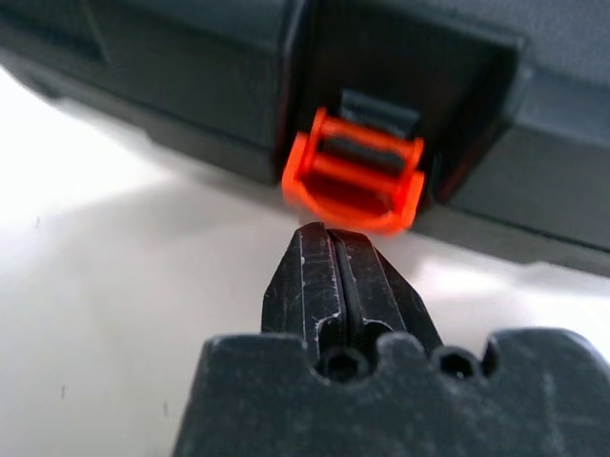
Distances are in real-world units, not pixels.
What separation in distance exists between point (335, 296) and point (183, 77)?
1.92 inches

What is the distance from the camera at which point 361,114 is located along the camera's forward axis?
0.073 meters

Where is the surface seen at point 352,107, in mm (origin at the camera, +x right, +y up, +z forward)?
(10, 23, 72)

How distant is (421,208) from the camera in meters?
0.088

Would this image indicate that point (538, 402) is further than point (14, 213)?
No

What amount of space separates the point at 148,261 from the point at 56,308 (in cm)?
2.6

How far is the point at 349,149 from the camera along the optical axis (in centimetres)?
7.6

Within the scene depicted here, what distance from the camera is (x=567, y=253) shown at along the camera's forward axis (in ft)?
0.289

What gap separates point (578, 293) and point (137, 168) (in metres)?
0.132

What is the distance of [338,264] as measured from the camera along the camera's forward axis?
7.7cm

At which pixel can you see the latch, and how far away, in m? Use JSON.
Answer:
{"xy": [354, 174], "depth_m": 0.077}

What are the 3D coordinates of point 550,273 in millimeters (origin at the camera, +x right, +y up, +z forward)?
(71, -13, 107)

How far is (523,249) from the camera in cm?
9.4

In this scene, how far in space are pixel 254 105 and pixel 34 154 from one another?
8.2cm

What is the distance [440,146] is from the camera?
77 mm

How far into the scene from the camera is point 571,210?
73mm

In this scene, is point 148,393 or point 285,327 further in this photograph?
point 148,393
